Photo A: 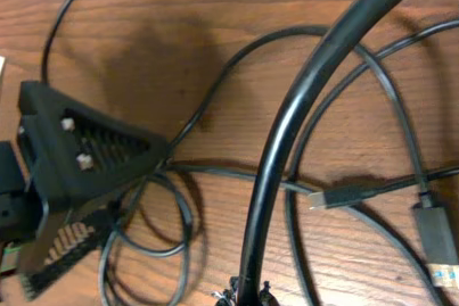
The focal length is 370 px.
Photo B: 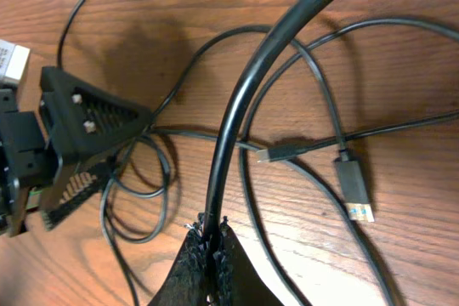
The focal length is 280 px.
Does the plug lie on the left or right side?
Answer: Right.
